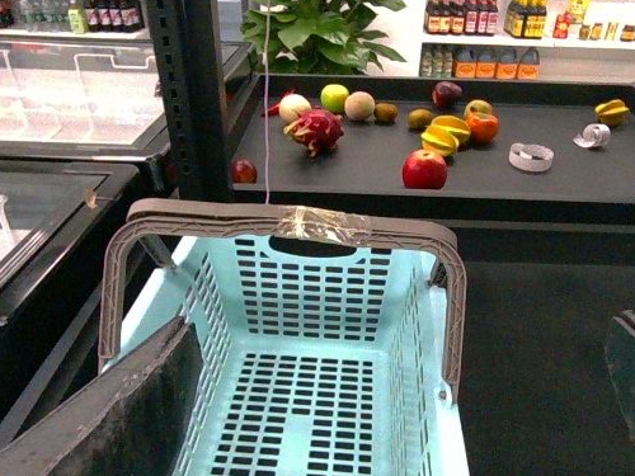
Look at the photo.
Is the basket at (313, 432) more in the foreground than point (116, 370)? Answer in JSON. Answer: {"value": false}
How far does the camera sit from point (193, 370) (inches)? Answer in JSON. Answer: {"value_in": 3.9}
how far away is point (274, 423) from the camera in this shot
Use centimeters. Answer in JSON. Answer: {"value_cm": 60.6}
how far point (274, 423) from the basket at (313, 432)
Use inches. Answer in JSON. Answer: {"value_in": 1.8}
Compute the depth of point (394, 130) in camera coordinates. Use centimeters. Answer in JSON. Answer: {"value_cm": 140.1}
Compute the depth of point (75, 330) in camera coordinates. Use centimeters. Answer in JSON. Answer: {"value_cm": 66.2}
